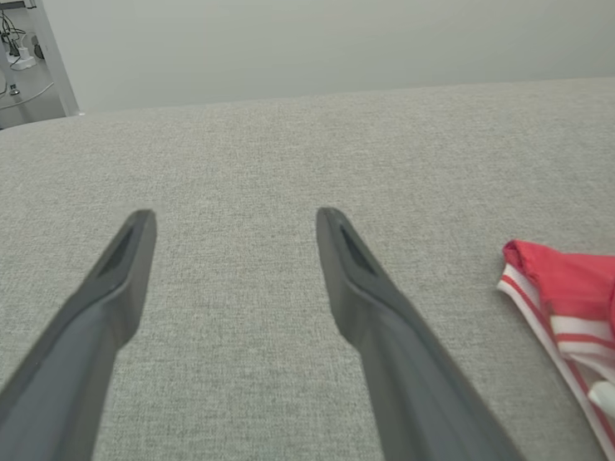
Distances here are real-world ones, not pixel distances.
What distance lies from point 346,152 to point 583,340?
0.183 metres

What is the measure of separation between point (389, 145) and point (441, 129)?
0.052 m

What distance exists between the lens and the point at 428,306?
0.718ft

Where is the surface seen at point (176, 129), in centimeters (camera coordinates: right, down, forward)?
(-12.0, -9.4, 35.6)

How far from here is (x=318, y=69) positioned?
63.7 centimetres

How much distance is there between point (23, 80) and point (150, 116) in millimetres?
1546

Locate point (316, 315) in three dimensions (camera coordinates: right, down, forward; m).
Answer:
(0.004, 0.042, 0.212)

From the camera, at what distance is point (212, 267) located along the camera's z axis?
0.229 m

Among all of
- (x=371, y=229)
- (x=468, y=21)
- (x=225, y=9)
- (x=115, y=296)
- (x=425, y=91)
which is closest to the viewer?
(x=115, y=296)

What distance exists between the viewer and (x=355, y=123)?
35.5 cm

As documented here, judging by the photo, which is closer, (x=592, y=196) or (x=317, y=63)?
(x=592, y=196)

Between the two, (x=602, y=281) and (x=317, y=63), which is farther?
(x=317, y=63)

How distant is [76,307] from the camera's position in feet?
0.221

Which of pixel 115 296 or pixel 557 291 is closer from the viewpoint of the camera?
pixel 115 296

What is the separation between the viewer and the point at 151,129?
0.359 metres

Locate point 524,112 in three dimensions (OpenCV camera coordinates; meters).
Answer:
(0.180, -0.100, 0.374)

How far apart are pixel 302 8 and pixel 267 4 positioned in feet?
0.170

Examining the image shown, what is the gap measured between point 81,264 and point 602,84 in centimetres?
49.4

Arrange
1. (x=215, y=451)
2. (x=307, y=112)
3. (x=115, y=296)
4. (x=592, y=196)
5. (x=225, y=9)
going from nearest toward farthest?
(x=115, y=296)
(x=215, y=451)
(x=592, y=196)
(x=307, y=112)
(x=225, y=9)

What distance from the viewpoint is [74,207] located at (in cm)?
26.8

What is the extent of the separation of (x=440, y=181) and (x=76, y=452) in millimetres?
270

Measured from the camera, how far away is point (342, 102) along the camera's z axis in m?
0.402

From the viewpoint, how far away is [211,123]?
14.31 inches
